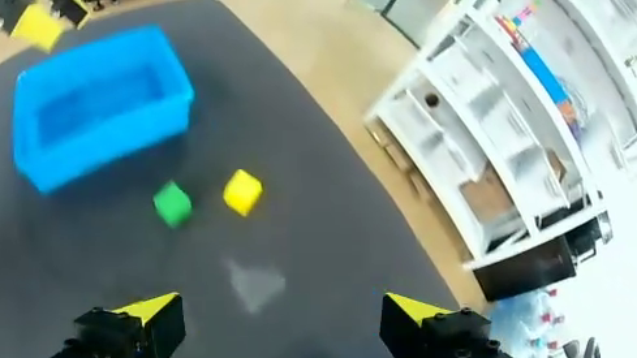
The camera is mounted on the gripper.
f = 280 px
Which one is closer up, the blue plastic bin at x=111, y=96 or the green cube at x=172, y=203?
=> the green cube
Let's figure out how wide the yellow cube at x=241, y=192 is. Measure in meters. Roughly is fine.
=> approximately 0.04 m
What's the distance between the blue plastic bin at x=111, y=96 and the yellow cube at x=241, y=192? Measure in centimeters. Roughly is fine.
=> approximately 26 cm
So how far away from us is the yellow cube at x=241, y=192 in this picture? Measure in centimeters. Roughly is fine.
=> approximately 31 cm
